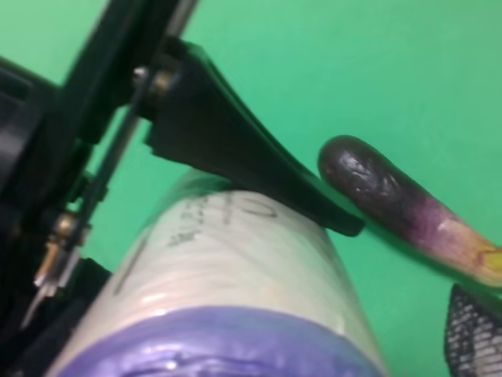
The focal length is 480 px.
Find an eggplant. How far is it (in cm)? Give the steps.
Location: (351, 165)
Opposite edges: (396, 236), (430, 193)
Apparent size = sqrt((430 - 396)**2 + (236 - 193)**2) = 55 px
True size ~ 3.7 cm
Distance from the camera = focal length * true size / apparent size = 480 * 3.7 / 55 = 32.3 cm
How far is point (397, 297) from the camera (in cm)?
35.3
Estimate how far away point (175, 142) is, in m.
0.147
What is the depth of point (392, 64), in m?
0.380
